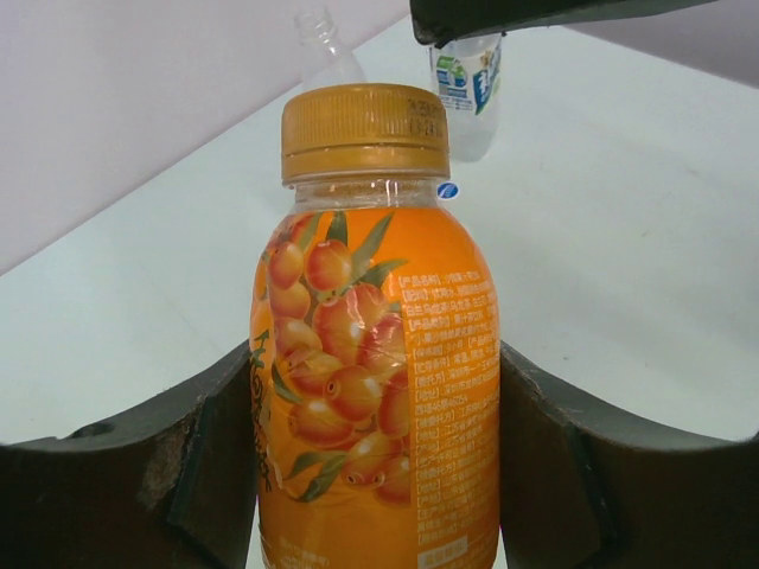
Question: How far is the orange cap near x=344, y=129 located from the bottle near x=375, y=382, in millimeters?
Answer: roughly 55mm

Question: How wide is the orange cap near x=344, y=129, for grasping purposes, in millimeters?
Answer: roughly 20mm

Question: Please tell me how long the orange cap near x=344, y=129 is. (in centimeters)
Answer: roughly 4.0cm

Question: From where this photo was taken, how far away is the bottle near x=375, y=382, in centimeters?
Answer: roughly 9.0cm

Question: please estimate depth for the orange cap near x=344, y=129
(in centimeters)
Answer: roughly 10.2cm

